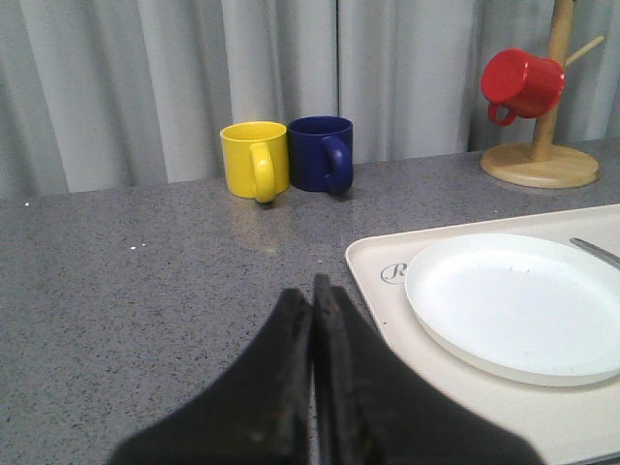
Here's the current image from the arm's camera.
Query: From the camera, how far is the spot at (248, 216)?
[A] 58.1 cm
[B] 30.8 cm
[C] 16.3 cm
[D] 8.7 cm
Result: A
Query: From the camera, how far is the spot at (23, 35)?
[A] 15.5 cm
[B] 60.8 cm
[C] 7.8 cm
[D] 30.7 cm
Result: B
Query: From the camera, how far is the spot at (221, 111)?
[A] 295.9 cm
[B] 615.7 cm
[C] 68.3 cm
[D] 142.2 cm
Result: C
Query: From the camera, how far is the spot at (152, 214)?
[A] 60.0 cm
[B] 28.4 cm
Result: A
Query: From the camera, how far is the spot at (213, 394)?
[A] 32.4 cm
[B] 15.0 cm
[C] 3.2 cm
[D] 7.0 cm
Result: D
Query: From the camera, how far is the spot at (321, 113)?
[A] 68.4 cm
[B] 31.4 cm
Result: A
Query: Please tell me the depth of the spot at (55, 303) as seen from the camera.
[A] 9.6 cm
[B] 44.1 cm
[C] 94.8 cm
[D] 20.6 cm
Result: B
